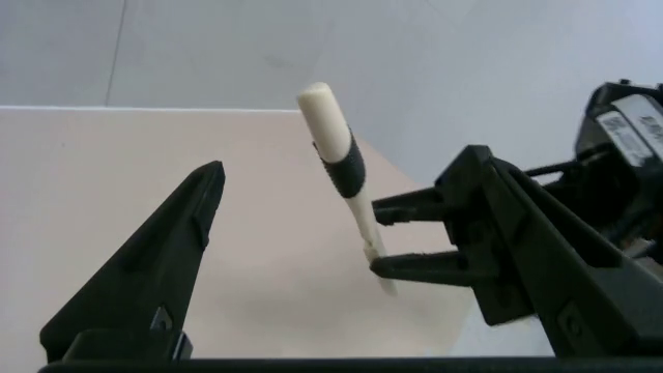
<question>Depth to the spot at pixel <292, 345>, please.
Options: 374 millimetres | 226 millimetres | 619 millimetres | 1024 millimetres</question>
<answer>374 millimetres</answer>
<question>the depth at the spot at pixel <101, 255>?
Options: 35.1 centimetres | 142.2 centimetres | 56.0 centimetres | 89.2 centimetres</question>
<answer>35.1 centimetres</answer>
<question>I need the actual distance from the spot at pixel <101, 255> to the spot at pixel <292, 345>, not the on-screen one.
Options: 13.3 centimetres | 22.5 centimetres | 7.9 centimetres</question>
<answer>22.5 centimetres</answer>
